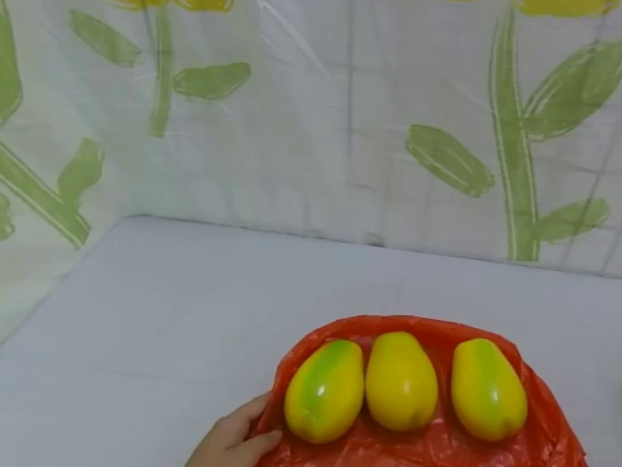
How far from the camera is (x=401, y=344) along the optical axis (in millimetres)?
540

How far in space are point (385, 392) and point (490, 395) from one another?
9.2 centimetres

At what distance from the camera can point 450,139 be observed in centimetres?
58.3

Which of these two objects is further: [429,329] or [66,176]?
[66,176]

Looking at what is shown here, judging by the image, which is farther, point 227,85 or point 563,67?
point 227,85

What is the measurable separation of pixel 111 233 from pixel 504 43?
1.712 ft

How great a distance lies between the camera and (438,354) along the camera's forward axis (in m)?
0.551

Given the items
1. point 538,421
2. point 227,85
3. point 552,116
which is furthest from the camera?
point 227,85

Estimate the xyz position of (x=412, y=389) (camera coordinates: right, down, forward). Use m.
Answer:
(0.091, 0.155, 0.495)

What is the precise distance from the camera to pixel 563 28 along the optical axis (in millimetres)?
466

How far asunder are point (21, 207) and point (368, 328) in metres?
0.362

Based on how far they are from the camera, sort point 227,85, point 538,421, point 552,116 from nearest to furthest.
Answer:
point 538,421 < point 552,116 < point 227,85

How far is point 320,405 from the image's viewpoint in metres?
0.490

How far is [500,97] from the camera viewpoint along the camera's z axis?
1.740 feet

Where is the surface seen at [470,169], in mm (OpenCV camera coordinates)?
(178, -80, 600)

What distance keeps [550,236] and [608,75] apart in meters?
0.233

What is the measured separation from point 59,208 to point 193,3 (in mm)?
288

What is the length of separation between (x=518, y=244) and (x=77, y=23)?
543 mm

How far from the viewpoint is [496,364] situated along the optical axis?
1.668 feet

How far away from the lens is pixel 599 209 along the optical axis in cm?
59.2

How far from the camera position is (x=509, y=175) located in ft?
1.956

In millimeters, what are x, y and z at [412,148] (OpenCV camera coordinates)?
(113, -106, 603)

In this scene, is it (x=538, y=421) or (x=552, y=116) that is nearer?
(x=538, y=421)
